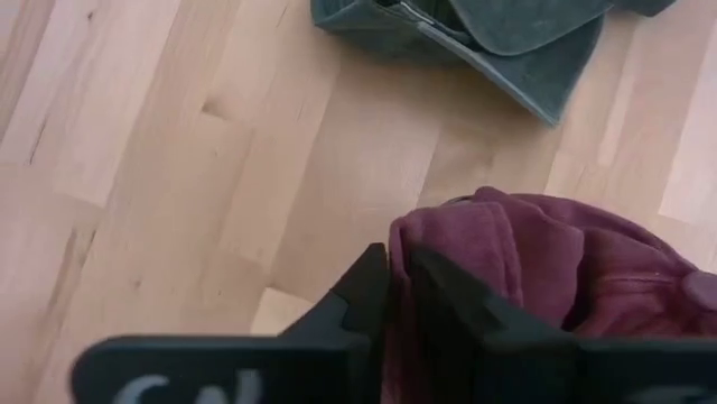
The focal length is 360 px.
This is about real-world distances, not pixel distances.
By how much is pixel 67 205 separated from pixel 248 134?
15.3 cm

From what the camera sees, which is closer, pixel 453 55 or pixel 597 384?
pixel 597 384

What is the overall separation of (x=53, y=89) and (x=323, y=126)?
218 mm

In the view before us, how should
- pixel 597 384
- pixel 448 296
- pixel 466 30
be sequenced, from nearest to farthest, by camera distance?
pixel 597 384, pixel 448 296, pixel 466 30

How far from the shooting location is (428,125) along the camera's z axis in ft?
0.961

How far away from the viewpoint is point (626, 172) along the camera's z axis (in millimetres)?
294

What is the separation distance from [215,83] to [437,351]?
282 millimetres

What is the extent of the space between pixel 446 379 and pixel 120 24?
353 mm

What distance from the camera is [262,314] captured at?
0.286 m

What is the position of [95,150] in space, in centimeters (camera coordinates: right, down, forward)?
(-20.8, -4.0, 28.8)

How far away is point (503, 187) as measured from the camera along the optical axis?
0.292 metres

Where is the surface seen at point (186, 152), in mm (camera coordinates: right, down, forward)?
(-136, -39, 289)

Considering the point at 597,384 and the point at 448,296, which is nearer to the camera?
the point at 597,384

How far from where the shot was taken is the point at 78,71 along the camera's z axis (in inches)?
11.43

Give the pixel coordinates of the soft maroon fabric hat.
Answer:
[538,269]

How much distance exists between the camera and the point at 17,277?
283 millimetres

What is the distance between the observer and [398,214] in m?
0.290

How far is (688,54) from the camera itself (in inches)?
11.79
